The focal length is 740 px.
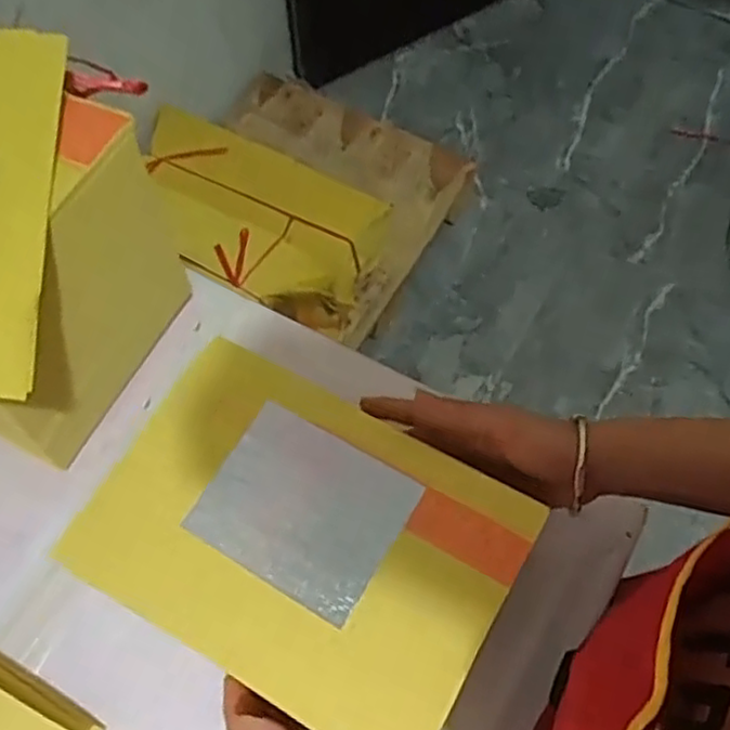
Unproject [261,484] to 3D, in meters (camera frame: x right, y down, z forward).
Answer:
(-0.059, 0.068, 0.420)

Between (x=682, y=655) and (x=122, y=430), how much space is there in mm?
400

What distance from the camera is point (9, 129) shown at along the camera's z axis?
415 mm

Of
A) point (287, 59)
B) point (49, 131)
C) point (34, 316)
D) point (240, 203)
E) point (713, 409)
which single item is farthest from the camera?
point (287, 59)

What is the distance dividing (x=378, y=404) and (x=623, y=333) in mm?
1273

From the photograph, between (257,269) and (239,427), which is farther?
(257,269)

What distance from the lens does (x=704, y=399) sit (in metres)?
1.548

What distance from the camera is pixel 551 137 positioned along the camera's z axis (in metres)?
1.816

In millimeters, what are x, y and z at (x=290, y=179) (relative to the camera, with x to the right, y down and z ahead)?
(-140, -350, 1418)

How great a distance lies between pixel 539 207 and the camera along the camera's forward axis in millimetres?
1729

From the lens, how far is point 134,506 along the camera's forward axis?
1.341 ft

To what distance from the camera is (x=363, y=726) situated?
36.2 cm

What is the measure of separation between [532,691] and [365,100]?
164.0 centimetres

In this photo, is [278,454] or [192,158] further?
[192,158]

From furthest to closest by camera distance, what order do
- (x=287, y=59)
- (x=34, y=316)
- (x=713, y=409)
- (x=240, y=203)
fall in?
(x=287, y=59)
(x=713, y=409)
(x=240, y=203)
(x=34, y=316)

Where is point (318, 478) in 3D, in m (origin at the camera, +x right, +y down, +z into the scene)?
(-0.026, 0.065, 0.420)

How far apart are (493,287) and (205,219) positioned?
2.386 ft

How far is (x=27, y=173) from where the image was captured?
1.313 ft

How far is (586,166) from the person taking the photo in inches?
70.11

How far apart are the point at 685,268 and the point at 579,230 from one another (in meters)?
0.245

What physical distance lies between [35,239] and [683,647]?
0.348m

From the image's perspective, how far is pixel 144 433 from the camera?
1.407 feet
